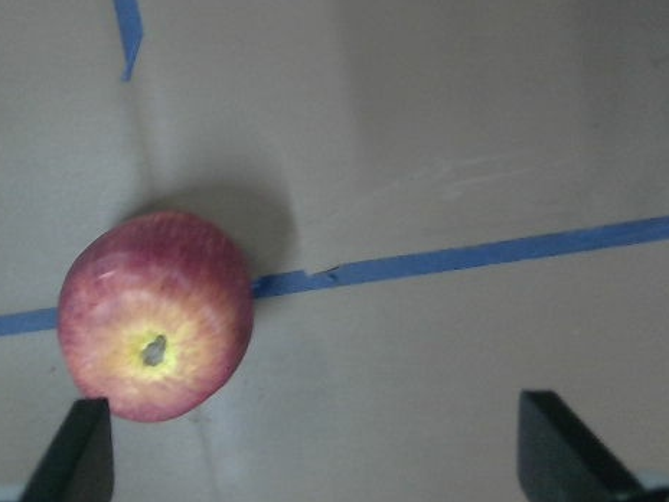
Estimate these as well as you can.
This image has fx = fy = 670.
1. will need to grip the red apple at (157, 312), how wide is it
0.072 meters
